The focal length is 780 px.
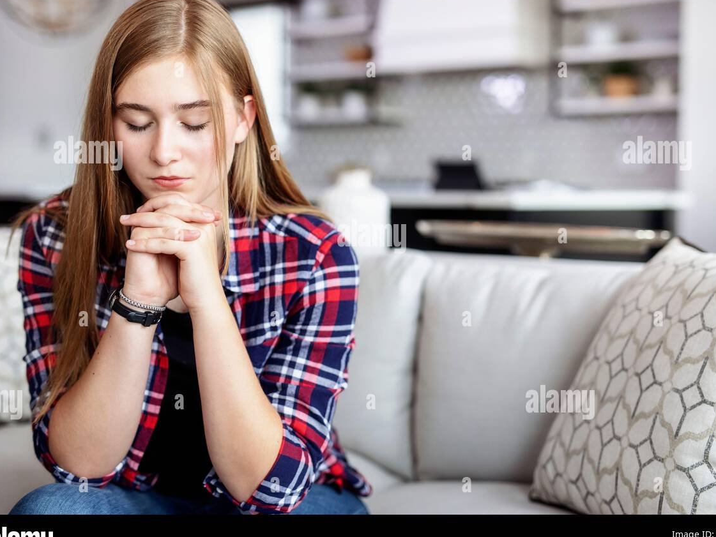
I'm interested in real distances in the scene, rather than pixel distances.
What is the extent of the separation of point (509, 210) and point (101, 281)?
3048mm

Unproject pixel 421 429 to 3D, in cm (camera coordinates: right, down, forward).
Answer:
(13, 34, 164)

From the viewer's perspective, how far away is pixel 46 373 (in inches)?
45.6

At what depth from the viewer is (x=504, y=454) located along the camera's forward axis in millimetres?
1538

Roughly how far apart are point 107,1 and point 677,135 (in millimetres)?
4057

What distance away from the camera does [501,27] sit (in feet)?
15.6

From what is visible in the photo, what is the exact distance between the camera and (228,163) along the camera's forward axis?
1.08 m

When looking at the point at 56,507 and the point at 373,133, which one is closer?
the point at 56,507

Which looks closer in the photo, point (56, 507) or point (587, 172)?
point (56, 507)

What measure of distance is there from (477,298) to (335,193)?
657mm

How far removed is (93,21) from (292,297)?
541cm

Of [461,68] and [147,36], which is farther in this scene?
[461,68]

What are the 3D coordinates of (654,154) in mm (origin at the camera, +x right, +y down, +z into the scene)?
(1924, -738, 5059)

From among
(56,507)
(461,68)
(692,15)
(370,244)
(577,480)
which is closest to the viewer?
(56,507)

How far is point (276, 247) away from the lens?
3.81 ft

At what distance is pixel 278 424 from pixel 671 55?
14.0ft

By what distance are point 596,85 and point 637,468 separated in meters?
4.30

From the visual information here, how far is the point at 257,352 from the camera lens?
1150 millimetres

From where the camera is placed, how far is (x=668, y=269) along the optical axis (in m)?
1.32

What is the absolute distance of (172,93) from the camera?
39.8 inches

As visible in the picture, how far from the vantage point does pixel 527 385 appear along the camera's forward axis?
1.52m

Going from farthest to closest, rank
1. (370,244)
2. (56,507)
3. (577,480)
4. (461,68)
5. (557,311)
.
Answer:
1. (461,68)
2. (370,244)
3. (557,311)
4. (577,480)
5. (56,507)

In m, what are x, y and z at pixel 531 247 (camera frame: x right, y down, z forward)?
(0.51, -0.06, 2.31)
